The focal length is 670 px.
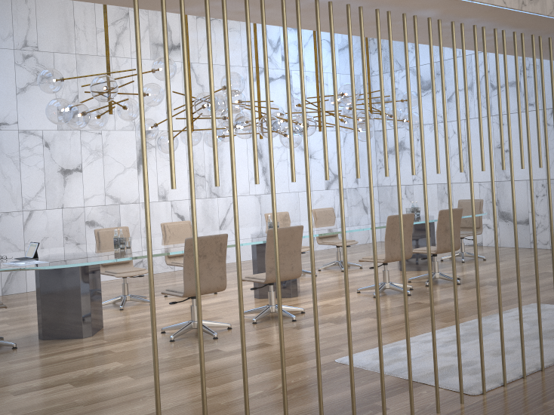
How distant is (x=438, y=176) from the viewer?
1390 cm

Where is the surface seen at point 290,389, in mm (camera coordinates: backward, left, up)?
(-4807, -97, -1288)

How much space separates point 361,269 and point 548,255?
322cm

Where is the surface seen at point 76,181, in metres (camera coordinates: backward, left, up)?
(-10.73, 3.25, 0.42)

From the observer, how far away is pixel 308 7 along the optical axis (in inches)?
155

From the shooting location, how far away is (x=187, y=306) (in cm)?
830

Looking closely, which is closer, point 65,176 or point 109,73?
point 109,73

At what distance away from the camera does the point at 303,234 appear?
8.01 metres

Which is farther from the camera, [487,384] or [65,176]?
[65,176]

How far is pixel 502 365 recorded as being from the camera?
15.3 feet

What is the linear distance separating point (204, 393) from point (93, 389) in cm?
223

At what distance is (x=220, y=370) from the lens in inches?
212

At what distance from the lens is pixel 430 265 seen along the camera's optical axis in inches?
164

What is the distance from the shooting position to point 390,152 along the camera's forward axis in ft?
48.7

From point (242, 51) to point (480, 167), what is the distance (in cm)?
514

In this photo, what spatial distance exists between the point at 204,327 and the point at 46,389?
1.86 m

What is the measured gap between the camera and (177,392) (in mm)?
4856

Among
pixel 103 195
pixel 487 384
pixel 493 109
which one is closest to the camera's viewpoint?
pixel 487 384

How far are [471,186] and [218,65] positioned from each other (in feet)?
28.8

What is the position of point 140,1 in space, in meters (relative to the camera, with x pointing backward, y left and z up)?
(-3.59, 0.75, 1.12)

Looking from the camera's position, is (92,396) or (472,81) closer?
(92,396)

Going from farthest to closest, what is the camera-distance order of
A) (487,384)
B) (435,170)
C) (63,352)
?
(435,170), (63,352), (487,384)

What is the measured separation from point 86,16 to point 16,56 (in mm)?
1402
